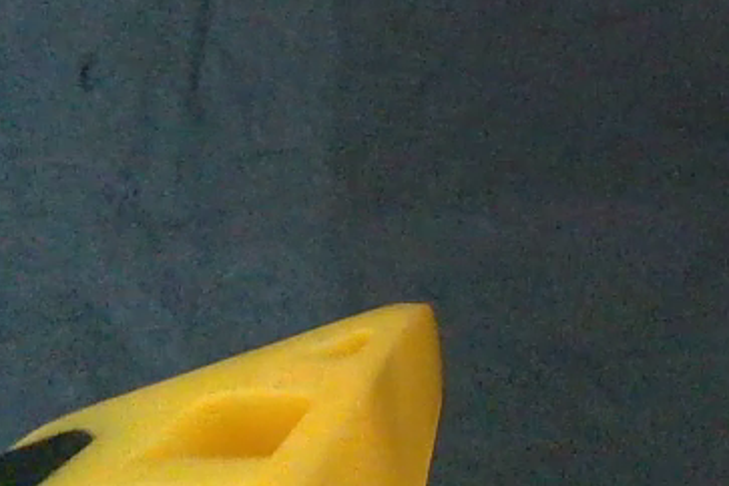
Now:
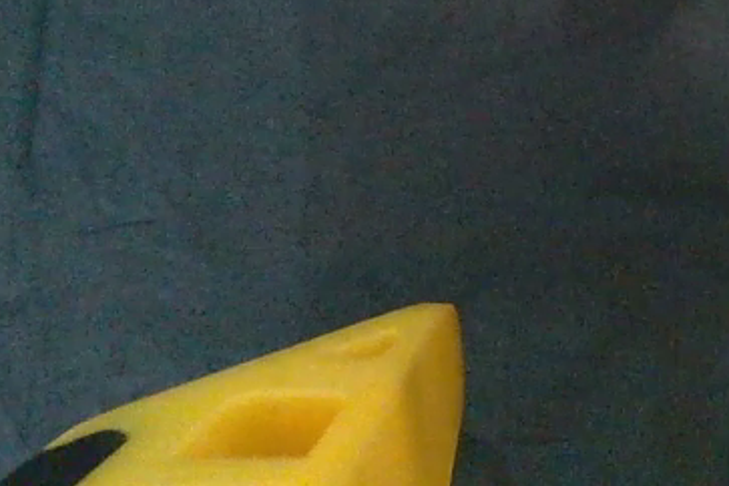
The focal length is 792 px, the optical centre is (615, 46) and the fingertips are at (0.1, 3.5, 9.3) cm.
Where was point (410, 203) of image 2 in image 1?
[528, 139]
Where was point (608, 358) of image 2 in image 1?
[698, 285]
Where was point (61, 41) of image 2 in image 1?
out of view
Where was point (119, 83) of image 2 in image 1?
[275, 26]
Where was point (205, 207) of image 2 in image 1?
[346, 138]
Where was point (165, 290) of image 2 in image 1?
[309, 211]
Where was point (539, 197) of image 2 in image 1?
[641, 133]
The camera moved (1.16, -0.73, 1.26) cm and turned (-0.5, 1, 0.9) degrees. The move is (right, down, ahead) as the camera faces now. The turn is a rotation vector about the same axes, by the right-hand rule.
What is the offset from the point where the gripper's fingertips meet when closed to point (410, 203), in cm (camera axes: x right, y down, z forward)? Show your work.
Match in image 1: (528, 139)
Lens distortion: small
With the camera's turn undone = (528, 139) rotated by (0.5, -1, -0.9) degrees = (515, 134)
Disparity in x = 515 - 410 = 105 px
Pixels from centre = 515 - 615 = -100 px
Depth = (focal length * move right - pixels from centre * move ahead) / disparity = (792 * 1.16 - (-100) * 1.26) / 105 = (918.72 - (-126)) / 105 = 1044.72 / 105 = 9.9 cm
Right of the camera = (x - centre x) * depth / focal length = (410 - 615) * 9.9 / 792 = -2.6 cm
Down from the camera = (y - centre y) * depth / focal length = (203 - 46) * 9.9 / 792 = 2.0 cm
Offset = (right, down, depth) - fingertips = (-2.6, 2.0, 9.9) - (0.1, 3.5, 9.3) = (-2.7, -1.5, 0.6) cm
Is that point where the fingertips would close? maybe
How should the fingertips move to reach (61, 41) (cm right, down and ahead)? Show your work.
Match in image 1: out of view, so can't triangulate
Depth by eye: about 9.3 cm
Right of the camera = (x - centre x) * depth / focal length = (61 - 615) * 9.3 / 792 = -6.5 cm
Down from the camera = (y - centre y) * depth / focal length = (41 - 46) * 9.3 / 792 = -0.1 cm
Offset = (right, down, depth) - fingertips = (-6.5, -0.1, 9.3) - (0.1, 3.5, 9.3) = (-6.6, -3.6, 0.0) cm
Is that point where the fingertips would close? no
